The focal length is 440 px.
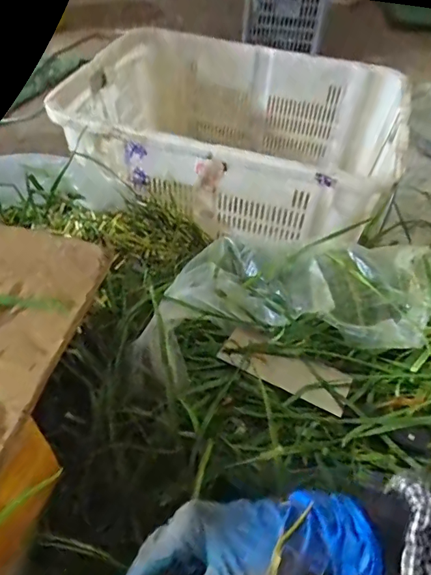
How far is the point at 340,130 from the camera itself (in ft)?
3.487

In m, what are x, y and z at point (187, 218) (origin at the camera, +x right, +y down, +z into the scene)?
(-0.057, -0.142, 0.911)

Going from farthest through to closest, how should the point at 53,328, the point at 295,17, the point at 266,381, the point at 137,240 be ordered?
the point at 295,17, the point at 137,240, the point at 266,381, the point at 53,328

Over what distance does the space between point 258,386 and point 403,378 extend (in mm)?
198

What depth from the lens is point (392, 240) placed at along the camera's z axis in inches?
46.11

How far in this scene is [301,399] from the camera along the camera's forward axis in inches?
21.93

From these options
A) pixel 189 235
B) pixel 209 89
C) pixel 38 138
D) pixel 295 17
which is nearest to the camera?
pixel 189 235

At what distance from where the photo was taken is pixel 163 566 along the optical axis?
0.282 meters

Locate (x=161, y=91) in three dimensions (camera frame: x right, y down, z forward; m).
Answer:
(-0.137, -0.501, 1.137)

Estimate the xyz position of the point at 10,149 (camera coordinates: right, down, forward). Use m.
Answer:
(-0.643, -0.432, 1.395)

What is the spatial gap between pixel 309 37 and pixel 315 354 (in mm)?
1332

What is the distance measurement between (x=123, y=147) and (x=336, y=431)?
1.999ft

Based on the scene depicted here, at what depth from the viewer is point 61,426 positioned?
1.952 feet

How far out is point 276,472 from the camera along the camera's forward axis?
0.480m

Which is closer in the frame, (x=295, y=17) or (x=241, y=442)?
(x=241, y=442)

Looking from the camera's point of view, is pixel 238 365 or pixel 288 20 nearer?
pixel 238 365

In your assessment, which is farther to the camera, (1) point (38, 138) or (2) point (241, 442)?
(1) point (38, 138)

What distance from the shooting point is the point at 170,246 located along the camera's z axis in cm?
83.9

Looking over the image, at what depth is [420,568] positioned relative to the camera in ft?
0.887

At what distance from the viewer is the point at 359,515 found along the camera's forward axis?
286 millimetres

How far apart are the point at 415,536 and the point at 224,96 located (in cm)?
103.3

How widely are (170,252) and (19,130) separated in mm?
850

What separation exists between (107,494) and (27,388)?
232 mm
